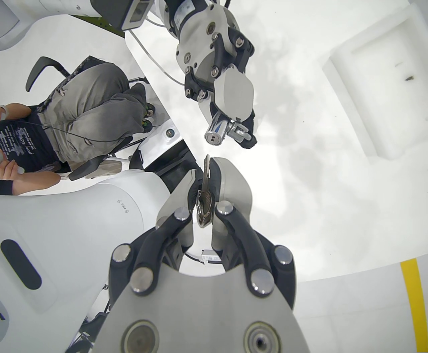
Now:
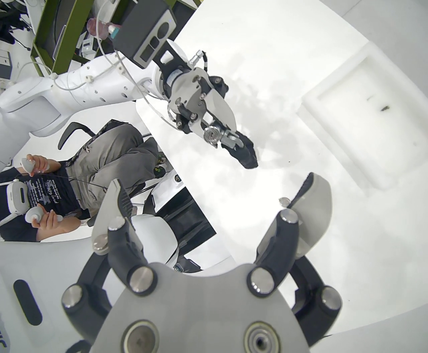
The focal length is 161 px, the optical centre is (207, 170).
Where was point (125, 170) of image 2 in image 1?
[109, 120]
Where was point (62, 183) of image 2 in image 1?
[35, 131]
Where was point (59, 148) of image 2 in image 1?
[28, 89]
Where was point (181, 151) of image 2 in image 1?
[181, 100]
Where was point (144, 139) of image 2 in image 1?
[130, 84]
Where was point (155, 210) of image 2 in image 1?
[144, 166]
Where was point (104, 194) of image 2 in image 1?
[85, 145]
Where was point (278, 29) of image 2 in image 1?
out of view
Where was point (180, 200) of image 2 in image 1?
[170, 156]
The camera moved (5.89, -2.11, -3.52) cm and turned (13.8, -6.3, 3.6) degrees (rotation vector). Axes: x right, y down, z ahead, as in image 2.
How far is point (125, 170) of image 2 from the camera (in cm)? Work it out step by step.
Same point in image 1: (109, 120)
Lens distortion: small
With the camera's turn undone = (109, 120) rotated by (-13.8, 6.3, -3.6) degrees = (134, 167)
Parallax in x = 134 - 125 = 9 px, too small to triangulate
Estimated depth ≈ 82.2 cm
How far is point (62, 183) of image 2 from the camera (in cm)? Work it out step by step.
Same point in image 1: (35, 131)
Lens distortion: too large to triangulate
Estimated depth ≈ 83.0 cm
